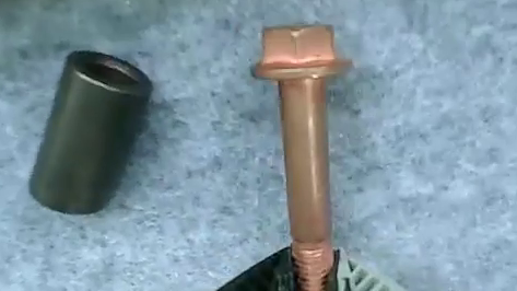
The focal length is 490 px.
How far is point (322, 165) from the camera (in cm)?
10.7
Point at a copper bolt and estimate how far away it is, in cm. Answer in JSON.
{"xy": [303, 146], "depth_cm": 10.3}
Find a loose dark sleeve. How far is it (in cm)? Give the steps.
Location: (89, 131)
Endpoints: (68, 212), (114, 57)
Apparent span = √((114 − 68)² + (212 − 57)²) = 162 px
Real span ≈ 3.7 cm
Distance = focal length × real span ÷ apparent span = 490 × 3.7 ÷ 162 = 11.2 cm
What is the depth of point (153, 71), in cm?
11.2
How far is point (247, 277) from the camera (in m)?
0.114
